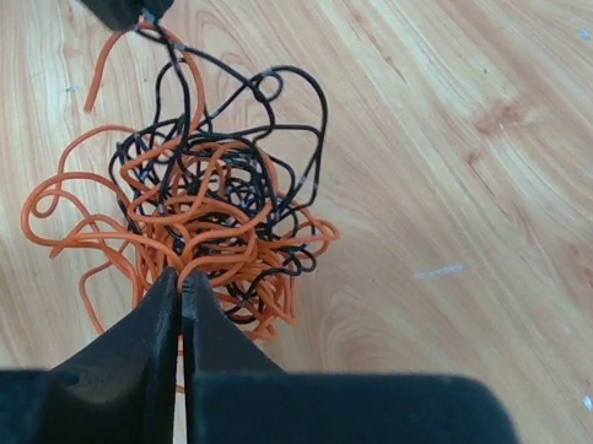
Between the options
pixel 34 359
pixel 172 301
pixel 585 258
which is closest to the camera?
pixel 172 301

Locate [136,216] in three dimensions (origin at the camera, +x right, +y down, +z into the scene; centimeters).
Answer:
(-4.9, -0.2, 15.7)

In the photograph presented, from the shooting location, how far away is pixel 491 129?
0.938 feet

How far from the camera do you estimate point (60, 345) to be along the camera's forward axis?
21.9cm

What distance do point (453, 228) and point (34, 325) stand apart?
195 millimetres

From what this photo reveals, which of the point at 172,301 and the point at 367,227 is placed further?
the point at 367,227

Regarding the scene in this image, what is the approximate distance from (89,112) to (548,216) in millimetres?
238

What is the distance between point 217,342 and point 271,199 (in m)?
0.080

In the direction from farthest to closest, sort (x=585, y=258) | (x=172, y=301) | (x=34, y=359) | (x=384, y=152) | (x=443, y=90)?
(x=443, y=90), (x=384, y=152), (x=585, y=258), (x=34, y=359), (x=172, y=301)

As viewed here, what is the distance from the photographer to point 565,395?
0.728 feet

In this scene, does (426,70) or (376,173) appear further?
(426,70)

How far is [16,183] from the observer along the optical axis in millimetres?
259

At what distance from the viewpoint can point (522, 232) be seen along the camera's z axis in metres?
0.257

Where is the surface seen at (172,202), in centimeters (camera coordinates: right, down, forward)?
(-3.8, -0.6, 15.8)

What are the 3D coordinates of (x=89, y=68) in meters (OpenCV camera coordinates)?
(-0.125, -0.093, 0.301)

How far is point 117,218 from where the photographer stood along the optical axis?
0.250m

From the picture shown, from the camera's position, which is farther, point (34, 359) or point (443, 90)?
point (443, 90)

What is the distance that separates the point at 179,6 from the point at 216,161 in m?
0.215

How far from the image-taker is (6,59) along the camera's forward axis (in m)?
0.303

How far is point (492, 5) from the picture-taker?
0.332 metres

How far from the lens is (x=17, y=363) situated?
0.214m

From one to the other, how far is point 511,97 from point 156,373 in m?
0.271
